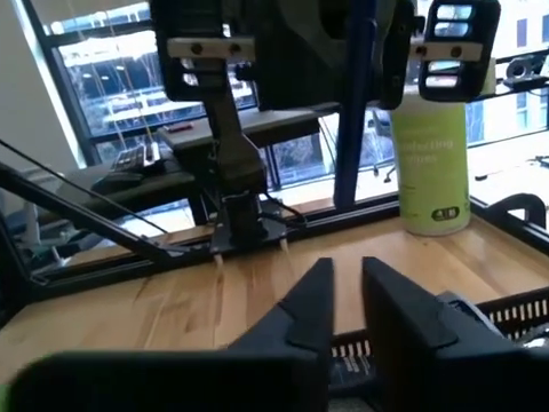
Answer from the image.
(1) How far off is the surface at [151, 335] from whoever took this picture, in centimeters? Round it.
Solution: It's roughly 46 centimeters from the lens.
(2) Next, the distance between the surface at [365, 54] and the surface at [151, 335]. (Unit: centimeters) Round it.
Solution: Roughly 42 centimeters.
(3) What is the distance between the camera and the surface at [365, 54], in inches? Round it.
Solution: Close to 5 inches.
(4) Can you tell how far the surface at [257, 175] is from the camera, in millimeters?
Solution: About 581 millimeters.
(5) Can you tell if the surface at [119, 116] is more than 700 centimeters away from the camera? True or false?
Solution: False
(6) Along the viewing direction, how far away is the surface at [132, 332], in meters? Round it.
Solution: Somewhere near 0.47 meters.
